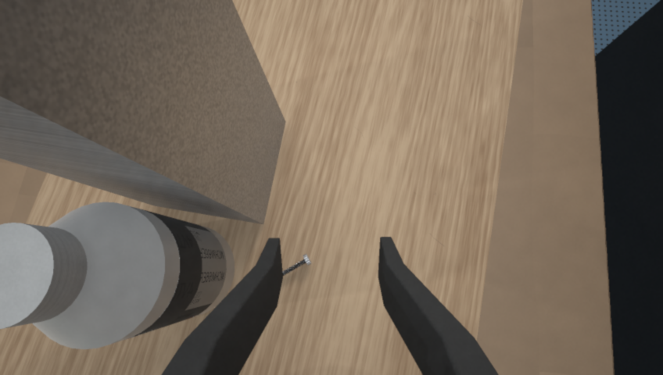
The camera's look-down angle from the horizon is 77 degrees.
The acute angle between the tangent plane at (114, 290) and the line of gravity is 32 degrees.
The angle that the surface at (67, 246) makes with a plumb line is 0 degrees.
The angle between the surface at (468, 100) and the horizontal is 0 degrees.
